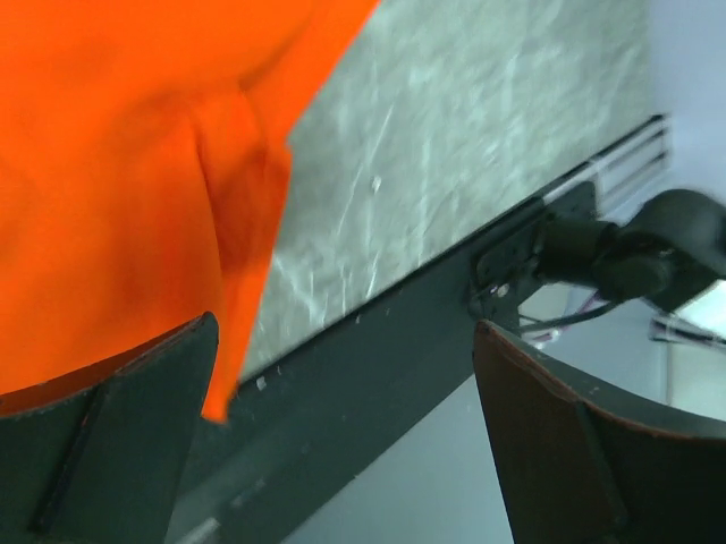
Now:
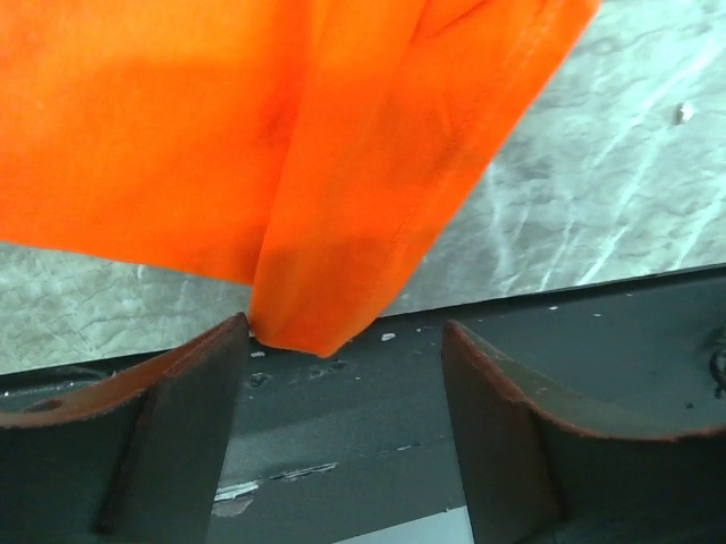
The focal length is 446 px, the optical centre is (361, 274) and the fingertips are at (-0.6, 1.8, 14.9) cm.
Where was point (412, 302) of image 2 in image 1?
[267, 355]
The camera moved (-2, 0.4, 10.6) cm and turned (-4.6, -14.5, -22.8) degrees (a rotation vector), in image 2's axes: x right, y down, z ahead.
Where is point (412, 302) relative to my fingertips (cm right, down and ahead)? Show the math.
In image 1: (267, 355)
Lens distortion: small
With the camera's turn undone = (267, 355) rotated by (4.6, 14.5, 22.8) degrees = (363, 298)
Parallax in x = 363 - 412 = -49 px
Pixels from centre = 363 - 361 = 2 px
Depth = (focal length × move right - pixels from centre × move ahead) / parallax = (446 × (-2) - 2 × 10.6) / (-49) = (-892 - 21.2) / (-49) = -913.2 / (-49) = 18.6 cm
Right of the camera = (x - centre x) × depth / focal length = (412 - 361) × 18.6 / 446 = 2.1 cm
Down from the camera = (y - centre y) × depth / focal length = (302 - 274) × 18.6 / 446 = 1.2 cm
Offset = (right, down, depth) - fingertips = (2.1, 1.2, 18.6) - (-0.6, 1.8, 14.9) = (2.7, -0.6, 3.7) cm
Would closing now pinch that exact spot? no
